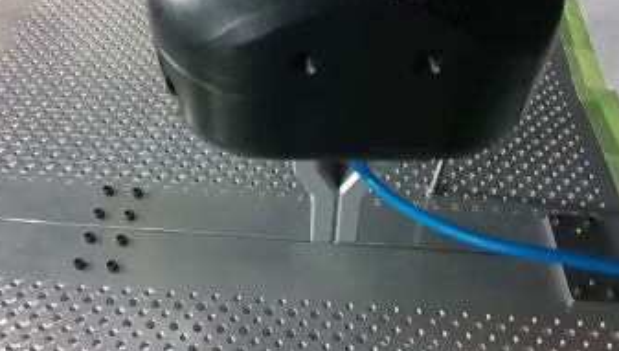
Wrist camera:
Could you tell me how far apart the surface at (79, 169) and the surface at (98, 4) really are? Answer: 32.8 cm
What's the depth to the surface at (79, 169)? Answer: 58.8 cm
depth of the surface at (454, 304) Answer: 49.8 cm
